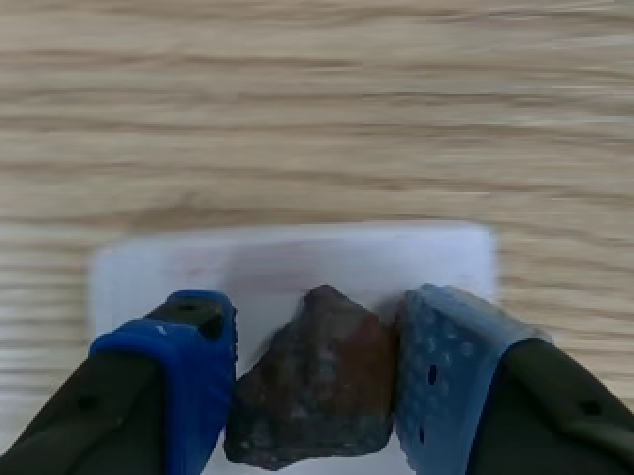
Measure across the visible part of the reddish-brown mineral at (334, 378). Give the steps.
Physical size ≈ 2.5 cm
Edge pixels: (249, 373), (394, 383)
Size in pixels = sqrt((394 - 249)^2 + (383 - 373)^2) = 145 px
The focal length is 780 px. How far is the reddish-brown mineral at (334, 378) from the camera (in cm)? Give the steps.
Distance = focal length * physical size / size in pixels = 780 * 2.5 / 145 = 13.4 cm
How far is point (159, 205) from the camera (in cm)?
12.5
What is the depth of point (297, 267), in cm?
11.7
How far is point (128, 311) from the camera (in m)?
0.119
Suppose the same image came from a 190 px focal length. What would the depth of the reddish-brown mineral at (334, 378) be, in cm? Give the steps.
Distance = focal length * physical size / size in pixels = 190 * 2.5 / 145 = 3.3 cm
